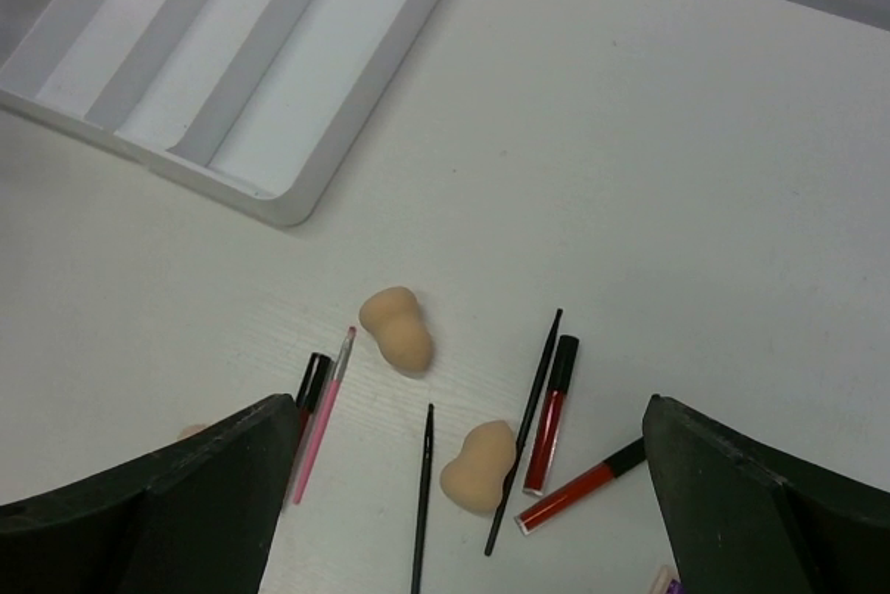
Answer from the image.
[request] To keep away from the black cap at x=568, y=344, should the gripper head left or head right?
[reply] left
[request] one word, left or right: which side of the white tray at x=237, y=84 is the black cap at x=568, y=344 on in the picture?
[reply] right
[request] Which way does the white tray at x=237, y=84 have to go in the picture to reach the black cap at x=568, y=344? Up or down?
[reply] down
